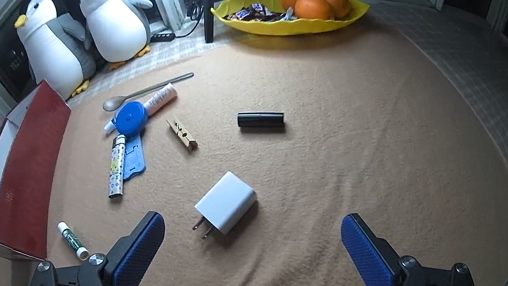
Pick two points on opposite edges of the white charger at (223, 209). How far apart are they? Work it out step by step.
Real size: about 3.8 cm
Opposite edges: (206, 193), (237, 222)
Apparent size = sqrt((237 - 206)^2 + (222 - 193)^2) = 42 px
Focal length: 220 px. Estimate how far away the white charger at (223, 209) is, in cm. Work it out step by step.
Depth = focal length * real size / apparent size = 220 * 3.8 / 42 = 19.9 cm
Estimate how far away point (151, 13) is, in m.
0.421
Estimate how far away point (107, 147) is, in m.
0.271
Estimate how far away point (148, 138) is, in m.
0.265
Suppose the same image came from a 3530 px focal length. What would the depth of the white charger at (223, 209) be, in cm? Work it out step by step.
Depth = focal length * real size / apparent size = 3530 * 3.8 / 42 = 319.4 cm
